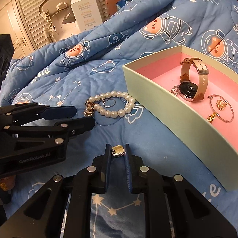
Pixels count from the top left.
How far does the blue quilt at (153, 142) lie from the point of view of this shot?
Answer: 11.8cm
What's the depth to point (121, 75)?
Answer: 20.7cm
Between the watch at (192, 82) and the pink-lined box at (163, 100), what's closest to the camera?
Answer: the pink-lined box
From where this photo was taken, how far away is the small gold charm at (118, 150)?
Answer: 11.6cm
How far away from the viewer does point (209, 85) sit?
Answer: 15.0cm
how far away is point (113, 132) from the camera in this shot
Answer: 13.7cm
